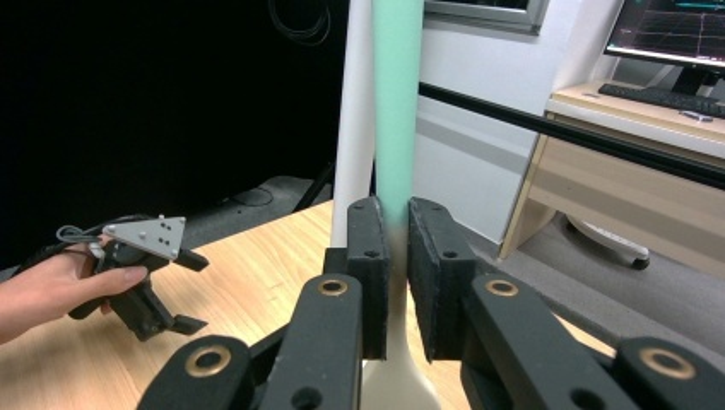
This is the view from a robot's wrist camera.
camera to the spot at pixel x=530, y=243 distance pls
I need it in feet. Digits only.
6.1
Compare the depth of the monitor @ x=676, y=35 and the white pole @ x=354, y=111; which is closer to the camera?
white pole
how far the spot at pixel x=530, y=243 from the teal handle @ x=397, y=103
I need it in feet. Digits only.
6.5
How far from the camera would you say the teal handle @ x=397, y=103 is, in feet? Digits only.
0.3
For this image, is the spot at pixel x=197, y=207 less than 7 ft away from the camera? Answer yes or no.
yes
